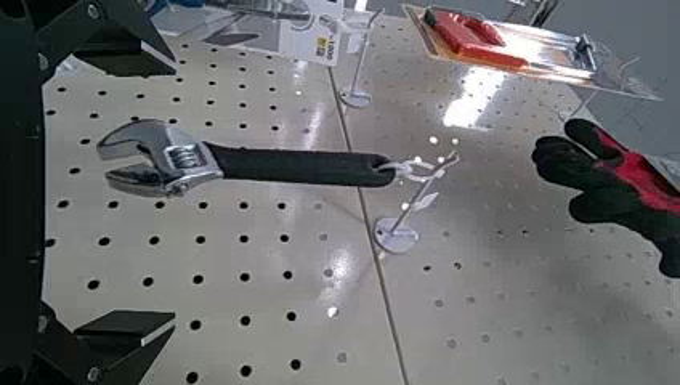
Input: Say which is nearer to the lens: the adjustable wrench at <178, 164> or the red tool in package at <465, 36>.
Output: adjustable wrench
